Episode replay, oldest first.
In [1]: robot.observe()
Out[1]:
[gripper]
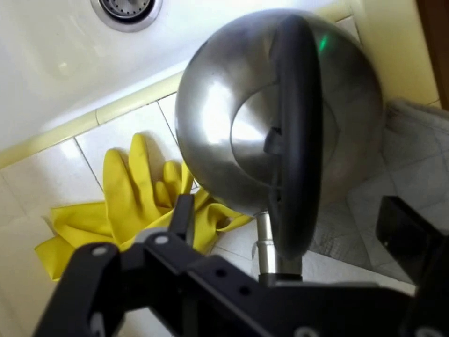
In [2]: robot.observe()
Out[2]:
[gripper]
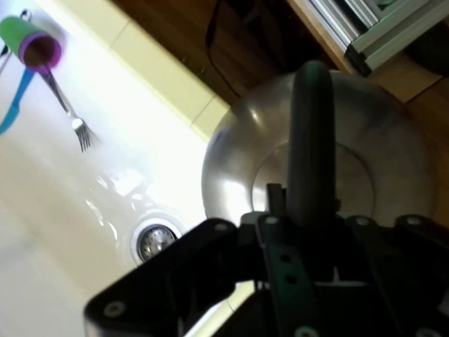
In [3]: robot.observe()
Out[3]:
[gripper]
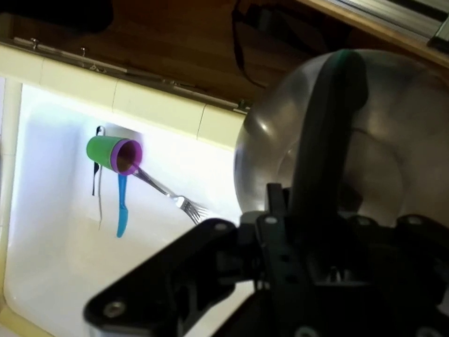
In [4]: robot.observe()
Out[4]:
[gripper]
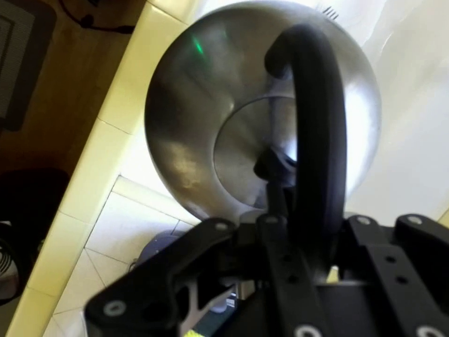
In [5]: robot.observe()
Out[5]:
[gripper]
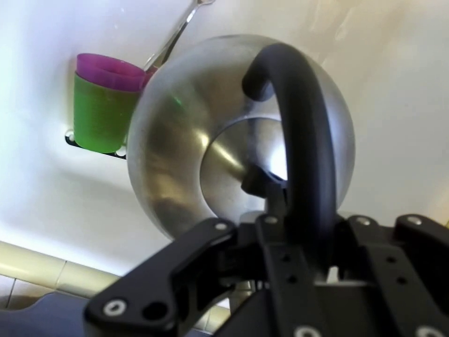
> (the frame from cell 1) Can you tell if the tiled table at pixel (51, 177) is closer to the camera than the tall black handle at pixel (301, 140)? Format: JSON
{"estimate": false}
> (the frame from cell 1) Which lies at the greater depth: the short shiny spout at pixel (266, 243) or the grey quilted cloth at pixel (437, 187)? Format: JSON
{"estimate": "grey quilted cloth"}
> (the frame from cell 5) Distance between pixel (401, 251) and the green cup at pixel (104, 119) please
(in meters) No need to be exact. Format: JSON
{"estimate_m": 0.35}
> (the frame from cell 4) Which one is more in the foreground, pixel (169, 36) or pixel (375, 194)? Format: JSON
{"estimate": "pixel (169, 36)"}
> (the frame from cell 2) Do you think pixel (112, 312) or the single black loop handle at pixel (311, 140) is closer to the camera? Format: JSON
{"estimate": "pixel (112, 312)"}
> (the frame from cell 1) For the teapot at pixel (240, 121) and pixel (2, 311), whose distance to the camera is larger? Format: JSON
{"estimate": "pixel (2, 311)"}
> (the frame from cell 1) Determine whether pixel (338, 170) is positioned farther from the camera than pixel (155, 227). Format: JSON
{"estimate": false}
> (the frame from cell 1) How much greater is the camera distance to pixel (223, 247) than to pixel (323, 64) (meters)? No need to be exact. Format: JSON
{"estimate_m": 0.15}
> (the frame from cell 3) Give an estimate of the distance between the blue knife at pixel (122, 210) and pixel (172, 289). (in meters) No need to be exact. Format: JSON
{"estimate_m": 0.73}
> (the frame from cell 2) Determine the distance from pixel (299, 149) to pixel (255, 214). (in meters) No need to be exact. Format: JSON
{"estimate_m": 0.04}
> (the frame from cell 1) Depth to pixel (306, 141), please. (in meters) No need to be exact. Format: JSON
{"estimate_m": 0.15}
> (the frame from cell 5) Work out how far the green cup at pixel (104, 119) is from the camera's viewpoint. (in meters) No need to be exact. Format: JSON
{"estimate_m": 0.38}
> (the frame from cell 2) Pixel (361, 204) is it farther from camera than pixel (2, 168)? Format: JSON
{"estimate": false}
